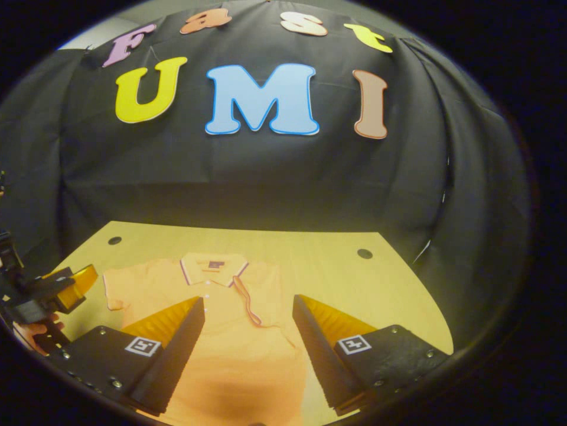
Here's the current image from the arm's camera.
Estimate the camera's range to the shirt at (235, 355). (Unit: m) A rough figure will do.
0.21 meters.
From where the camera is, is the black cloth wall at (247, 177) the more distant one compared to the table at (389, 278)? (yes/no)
Yes.
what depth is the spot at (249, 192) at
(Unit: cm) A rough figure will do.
57 centimeters.
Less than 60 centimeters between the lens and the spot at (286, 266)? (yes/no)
Yes.
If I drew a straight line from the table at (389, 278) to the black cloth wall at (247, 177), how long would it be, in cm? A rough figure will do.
53 centimeters.
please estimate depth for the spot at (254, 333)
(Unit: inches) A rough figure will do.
10 inches.
